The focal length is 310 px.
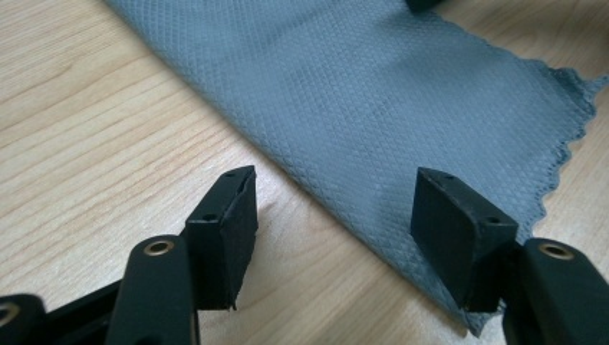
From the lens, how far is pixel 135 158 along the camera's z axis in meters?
0.12

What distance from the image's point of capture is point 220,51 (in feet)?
0.47

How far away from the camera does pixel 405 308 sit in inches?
3.79

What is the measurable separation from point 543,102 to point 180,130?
154 millimetres

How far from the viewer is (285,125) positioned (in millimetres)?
125

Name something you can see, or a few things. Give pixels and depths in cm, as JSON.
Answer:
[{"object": "cloth", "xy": [374, 108], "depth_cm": 12.9}]

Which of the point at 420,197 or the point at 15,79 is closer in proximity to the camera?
the point at 420,197

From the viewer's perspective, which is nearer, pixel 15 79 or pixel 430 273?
pixel 430 273

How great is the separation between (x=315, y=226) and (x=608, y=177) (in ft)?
0.38

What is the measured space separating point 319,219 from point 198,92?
77 millimetres

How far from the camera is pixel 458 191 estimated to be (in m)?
0.08

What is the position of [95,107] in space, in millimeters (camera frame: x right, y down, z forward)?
(-89, -28, 131)

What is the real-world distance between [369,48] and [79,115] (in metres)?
0.13

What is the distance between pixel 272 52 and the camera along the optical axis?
144mm

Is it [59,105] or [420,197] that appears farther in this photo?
[59,105]

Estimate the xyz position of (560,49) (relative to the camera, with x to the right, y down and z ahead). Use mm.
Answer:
(127, -61, 153)

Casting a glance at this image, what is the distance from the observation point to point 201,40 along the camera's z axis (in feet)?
0.48

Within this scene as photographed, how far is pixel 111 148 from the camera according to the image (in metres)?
0.12
